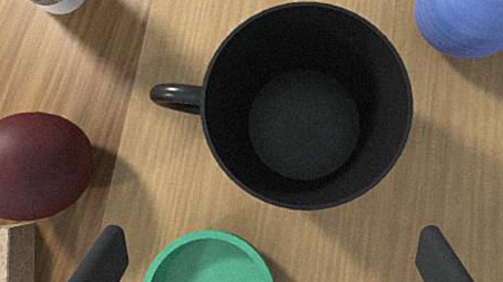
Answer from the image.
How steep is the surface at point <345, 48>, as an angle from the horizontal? 85°
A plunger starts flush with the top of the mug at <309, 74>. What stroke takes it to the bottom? 0.084 m
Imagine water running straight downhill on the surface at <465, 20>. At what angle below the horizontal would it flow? 49°
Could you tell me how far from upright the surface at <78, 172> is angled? 8°
